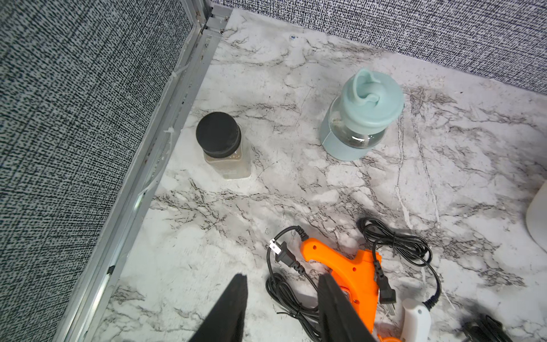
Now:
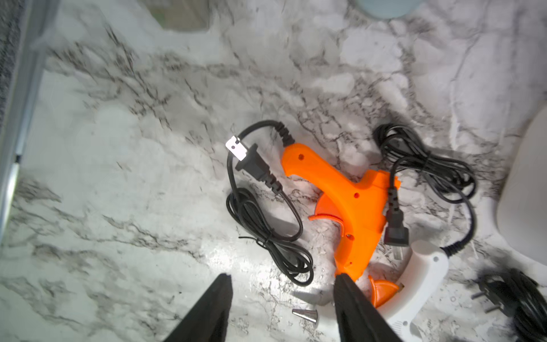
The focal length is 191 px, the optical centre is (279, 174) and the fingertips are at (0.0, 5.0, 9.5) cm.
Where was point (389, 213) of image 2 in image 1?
[378, 279]
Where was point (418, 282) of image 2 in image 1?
[414, 334]
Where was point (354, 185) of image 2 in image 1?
[351, 262]
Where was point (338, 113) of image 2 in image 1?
[332, 214]
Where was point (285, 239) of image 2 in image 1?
[310, 310]
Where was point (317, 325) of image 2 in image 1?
out of view
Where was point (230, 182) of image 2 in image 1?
[269, 269]
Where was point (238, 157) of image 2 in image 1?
[276, 253]
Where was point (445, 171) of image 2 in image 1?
[409, 244]
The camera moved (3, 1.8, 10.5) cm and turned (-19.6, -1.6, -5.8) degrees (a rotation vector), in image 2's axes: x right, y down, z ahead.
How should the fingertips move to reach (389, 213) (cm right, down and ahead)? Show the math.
Same point in image 1: (378, 279)
Lens distortion: small, but non-square pixels can throw off triangulation
Depth by eye ≈ 16.2 cm
Right of the camera ≈ 9.3 cm
Down from the camera ≈ 3.0 cm
From the fingertips = (right, down, depth) - fingertips = (9.3, 3.0, 16.2) - (0.0, 5.0, 9.5) = (9.3, -2.0, 6.7) cm
Between the fingers? no
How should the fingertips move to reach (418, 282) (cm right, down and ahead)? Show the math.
Same point in image 1: (414, 334)
Lens distortion: small, but non-square pixels can throw off triangulation
Depth by eye ≈ 17.5 cm
Right of the camera ≈ 12.8 cm
Down from the camera ≈ 9.3 cm
From the fingertips = (right, down, depth) - fingertips = (12.8, 9.3, 17.5) - (0.0, 5.0, 9.5) = (12.8, 4.3, 8.0) cm
Between the fingers? no
